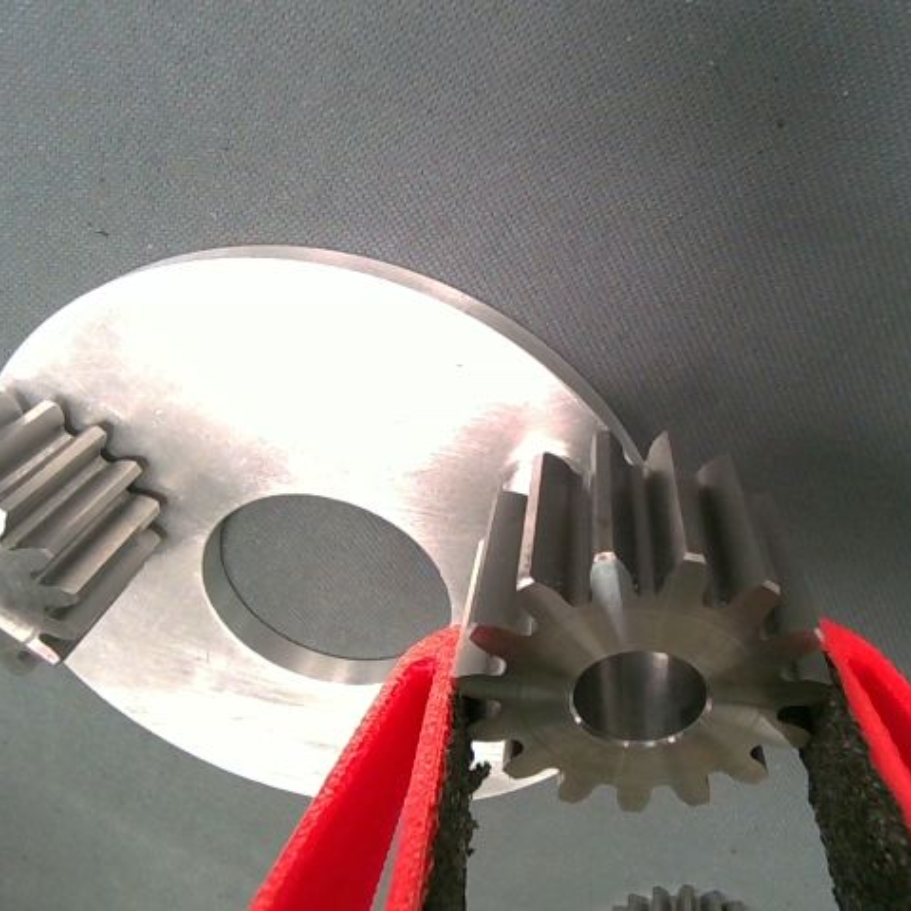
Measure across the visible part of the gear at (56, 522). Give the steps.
Physical span ≈ 4.5 cm
Endpoints: (56, 405), (56, 663)
Span in the image = 663 − 405 = 258 px
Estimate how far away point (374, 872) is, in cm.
7.3
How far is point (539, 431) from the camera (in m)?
0.126
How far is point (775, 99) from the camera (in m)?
0.101
